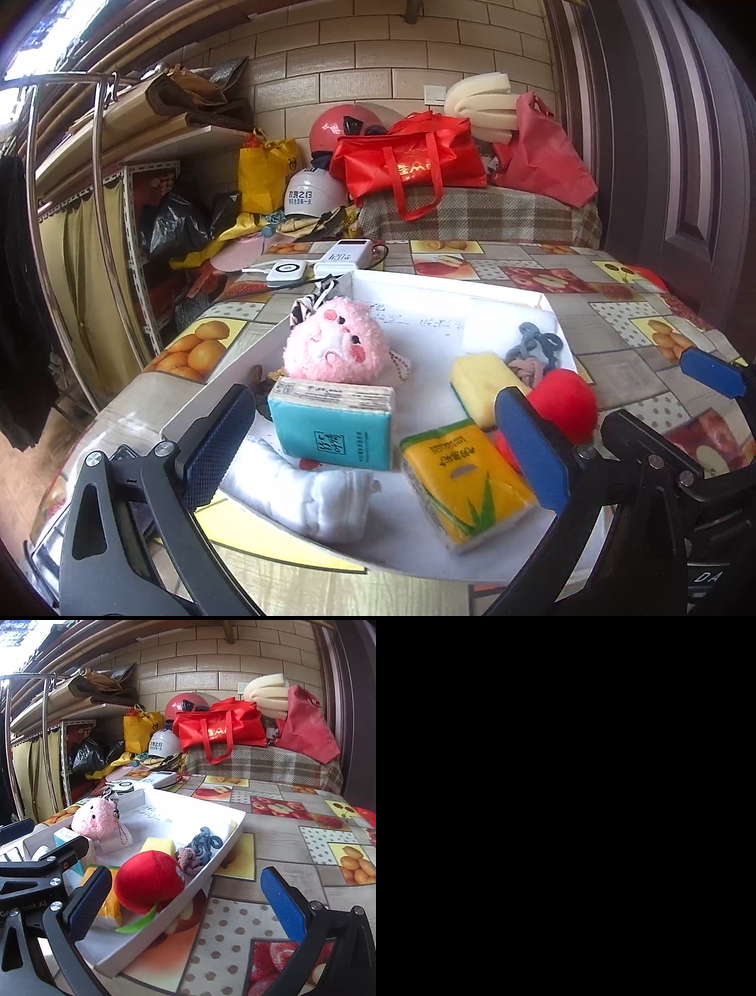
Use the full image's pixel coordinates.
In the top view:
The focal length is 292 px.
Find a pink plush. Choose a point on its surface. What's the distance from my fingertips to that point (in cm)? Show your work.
Where the fingertips would meet: pixel (374, 385), depth ≈ 13.1 cm
Pink plush: pixel (331, 346), depth ≈ 18.8 cm
Forward = object depth - fingertip depth = 18.8 - 13.1 = 5.7 cm
Right of the fingertips ≈ -2.8 cm
Down from the fingertips ≈ -1.1 cm
Straight-line distance = √(forward² + right² + down²) = √(5.7² + (-2.8)² + (-1.1)²) = 6.4 cm
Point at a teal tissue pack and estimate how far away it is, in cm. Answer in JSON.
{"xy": [332, 426], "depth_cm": 15.2}
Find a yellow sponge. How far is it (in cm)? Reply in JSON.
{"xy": [476, 379], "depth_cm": 19.7}
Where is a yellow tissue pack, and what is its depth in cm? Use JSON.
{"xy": [465, 488], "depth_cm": 12.0}
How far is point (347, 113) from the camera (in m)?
0.740
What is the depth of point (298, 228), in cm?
82.6
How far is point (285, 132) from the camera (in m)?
0.948
